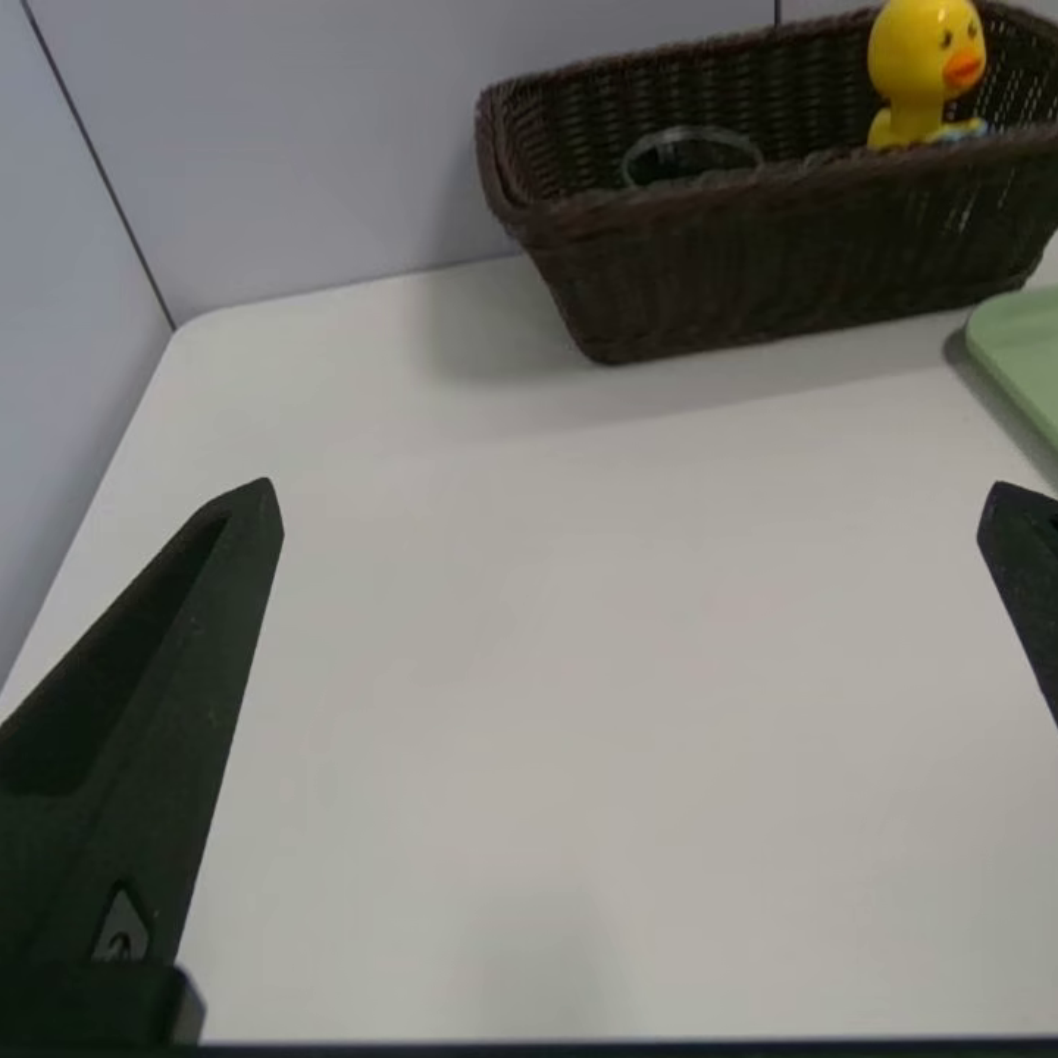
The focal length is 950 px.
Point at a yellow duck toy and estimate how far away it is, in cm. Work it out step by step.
Position in the image: (936, 46)
Edge pixels: (870, 75), (984, 73)
Size in the image = √((984 − 870)² + (75 − 73)²) = 114 px
Actual size ≈ 5.3 cm
Depth = focal length × actual size / size in the image = 950 × 5.3 / 114 = 44.2 cm
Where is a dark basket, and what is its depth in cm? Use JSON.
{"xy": [845, 237], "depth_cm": 42.7}
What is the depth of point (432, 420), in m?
0.477
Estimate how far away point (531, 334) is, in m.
0.530
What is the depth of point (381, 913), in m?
0.278
